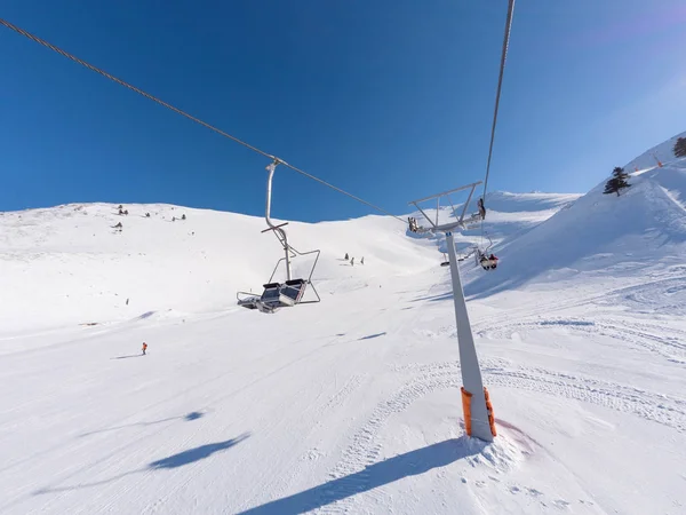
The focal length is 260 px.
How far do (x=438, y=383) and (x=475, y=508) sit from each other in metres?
3.44

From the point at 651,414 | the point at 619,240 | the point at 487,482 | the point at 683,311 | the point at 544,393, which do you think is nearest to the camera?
the point at 487,482

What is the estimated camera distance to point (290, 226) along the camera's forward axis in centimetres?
7056

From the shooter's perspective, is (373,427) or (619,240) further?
(619,240)

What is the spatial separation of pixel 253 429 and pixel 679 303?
1510cm

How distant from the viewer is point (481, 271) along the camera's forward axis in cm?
2591

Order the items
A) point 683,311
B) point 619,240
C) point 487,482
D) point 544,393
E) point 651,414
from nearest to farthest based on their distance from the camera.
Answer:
1. point 487,482
2. point 651,414
3. point 544,393
4. point 683,311
5. point 619,240

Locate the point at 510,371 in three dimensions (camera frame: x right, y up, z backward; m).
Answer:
(4.38, -2.98, -6.88)

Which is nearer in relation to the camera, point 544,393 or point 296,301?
point 544,393

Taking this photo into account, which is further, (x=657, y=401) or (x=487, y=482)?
(x=657, y=401)

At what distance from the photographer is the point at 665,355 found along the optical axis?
6.60 m

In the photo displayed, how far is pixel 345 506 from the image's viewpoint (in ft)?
11.5

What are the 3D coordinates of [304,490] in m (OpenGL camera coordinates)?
(-0.56, -3.39, -3.83)

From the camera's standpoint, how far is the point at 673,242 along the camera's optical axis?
651 inches

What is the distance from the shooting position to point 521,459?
4.04m

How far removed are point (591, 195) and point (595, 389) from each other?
126 feet

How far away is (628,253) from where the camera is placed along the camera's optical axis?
57.3 feet

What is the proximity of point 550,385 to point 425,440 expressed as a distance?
3583mm

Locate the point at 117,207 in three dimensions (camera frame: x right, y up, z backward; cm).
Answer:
(-4771, 1051, -5550)

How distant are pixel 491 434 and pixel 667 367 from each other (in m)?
5.28

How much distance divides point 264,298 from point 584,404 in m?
8.34

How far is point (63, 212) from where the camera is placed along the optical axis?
4856 centimetres

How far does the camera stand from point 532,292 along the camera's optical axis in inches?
652
